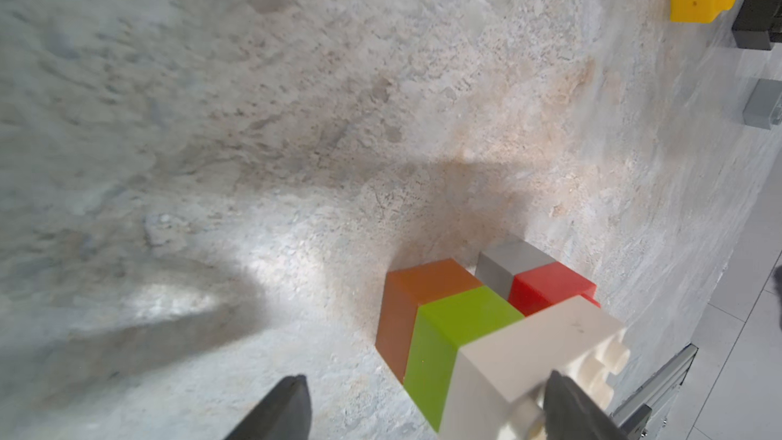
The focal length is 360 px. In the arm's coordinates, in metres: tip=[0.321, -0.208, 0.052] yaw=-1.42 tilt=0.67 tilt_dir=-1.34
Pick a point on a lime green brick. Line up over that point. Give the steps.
Lime green brick: pixel (463, 317)
Where the gripper would land: (364, 311)
Offset right in the image ≈ 0.018 m
Offset up in the image ≈ 0.007 m
Image right, in the arm's axes = (cos(yaw), sin(yaw)) = (cos(-1.42), sin(-1.42)) = (0.150, -0.989)
Image up, in the arm's axes = (-sin(yaw), cos(yaw)) = (0.989, 0.150)
Move = offset right · image right + offset up · image up = 0.018 · (0.150, -0.989) + 0.007 · (0.989, 0.150) = (0.010, -0.017) m
Target = tip + move = (0.321, -0.208) + (0.010, -0.017) = (0.331, -0.225) m
Distance to move = √(0.010² + (-0.017)²) = 0.01972 m
Lined up to begin with (within 0.02 m)? 0.01972 < 0.02, so yes
